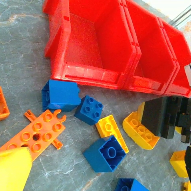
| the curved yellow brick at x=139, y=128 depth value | 27 centimeters |
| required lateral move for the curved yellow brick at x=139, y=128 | right |
